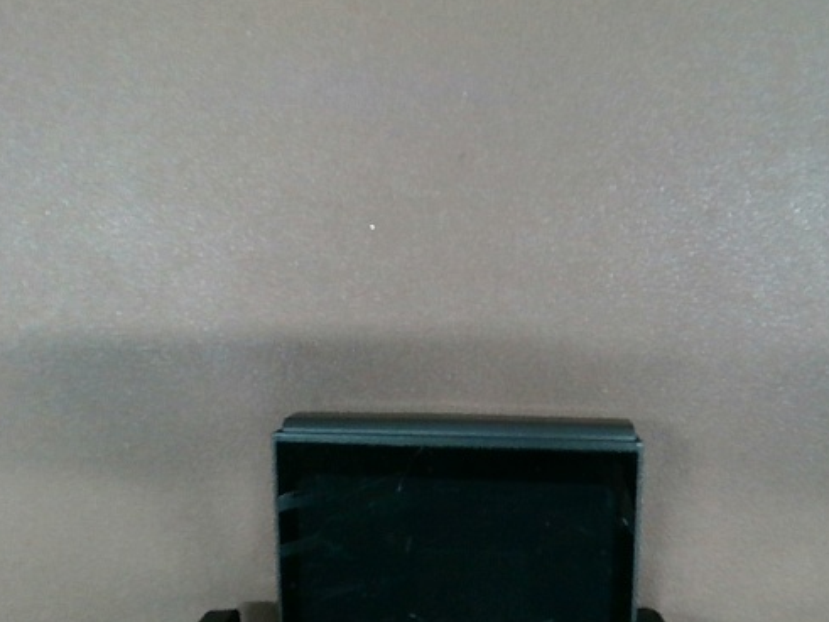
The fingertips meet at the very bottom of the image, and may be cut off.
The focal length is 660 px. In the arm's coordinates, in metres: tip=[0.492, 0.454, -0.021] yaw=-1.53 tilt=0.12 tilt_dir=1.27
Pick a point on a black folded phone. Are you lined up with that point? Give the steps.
Black folded phone: pixel (455, 565)
Spot straight below the gripper: (435, 619)
Offset right in the image ≈ 0.009 m
Offset up in the image ≈ 0.026 m
Image right, in the arm's axes = (cos(yaw), sin(yaw)) = (cos(-1.53), sin(-1.53)) = (0.041, -0.999)
Image up, in the arm's axes = (-sin(yaw), cos(yaw)) = (0.999, 0.041)
Move = offset right × image right + offset up × image up = 0.009 × (0.041, -0.999) + 0.026 × (0.999, 0.041) = (0.026, -0.008) m
Goal = tip + move = (0.492, 0.454) + (0.026, -0.008) = (0.518, 0.446) m
Distance to move = √(0.026² + (-0.008)²) = 0.027 m
Lined up (within 0.02 m)? 0.027 ≥ 0.02, so no
